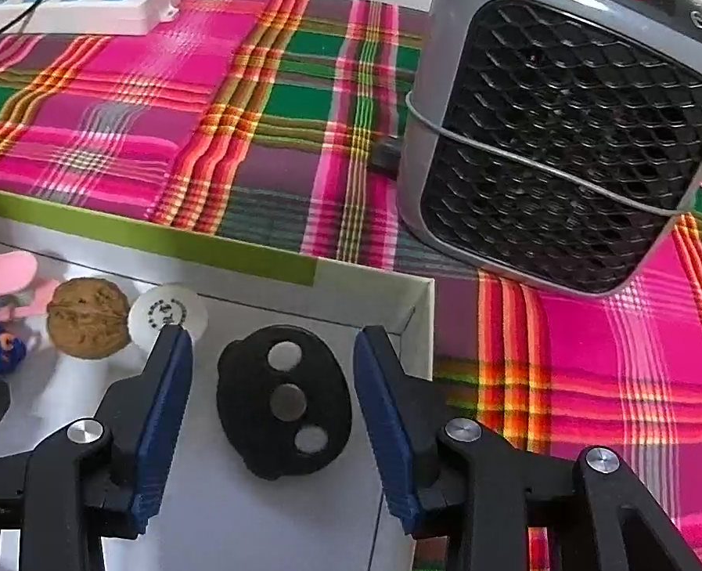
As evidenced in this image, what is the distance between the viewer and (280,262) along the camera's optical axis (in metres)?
0.151

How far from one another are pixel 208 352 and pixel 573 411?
0.451ft

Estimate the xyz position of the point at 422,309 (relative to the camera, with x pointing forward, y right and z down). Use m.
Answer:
(0.151, 0.022, 0.008)

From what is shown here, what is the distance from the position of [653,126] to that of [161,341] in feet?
0.505

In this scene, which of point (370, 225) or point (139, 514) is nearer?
point (139, 514)

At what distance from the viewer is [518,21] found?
0.387 ft

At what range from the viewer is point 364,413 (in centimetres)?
11.1

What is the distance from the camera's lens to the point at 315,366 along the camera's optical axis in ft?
0.446

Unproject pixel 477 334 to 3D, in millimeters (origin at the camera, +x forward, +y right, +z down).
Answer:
(183, 49, 20)

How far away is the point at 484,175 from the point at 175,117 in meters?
0.164

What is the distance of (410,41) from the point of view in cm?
32.2

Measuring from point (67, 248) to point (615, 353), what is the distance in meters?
0.228

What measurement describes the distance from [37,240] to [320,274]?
0.111 metres

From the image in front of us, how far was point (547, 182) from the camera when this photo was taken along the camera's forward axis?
0.496 feet

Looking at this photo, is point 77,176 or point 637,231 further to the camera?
point 77,176

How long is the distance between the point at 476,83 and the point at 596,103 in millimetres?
39

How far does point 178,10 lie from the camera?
0.305 meters

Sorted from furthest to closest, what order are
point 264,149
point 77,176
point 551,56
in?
point 264,149, point 77,176, point 551,56

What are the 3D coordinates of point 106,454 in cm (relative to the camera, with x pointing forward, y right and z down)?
(7.4, -4.1, 3.1)

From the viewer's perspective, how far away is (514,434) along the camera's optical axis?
6.30 inches

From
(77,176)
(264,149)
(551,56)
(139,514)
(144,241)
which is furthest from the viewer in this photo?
(264,149)

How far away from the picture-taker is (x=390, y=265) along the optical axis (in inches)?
7.68
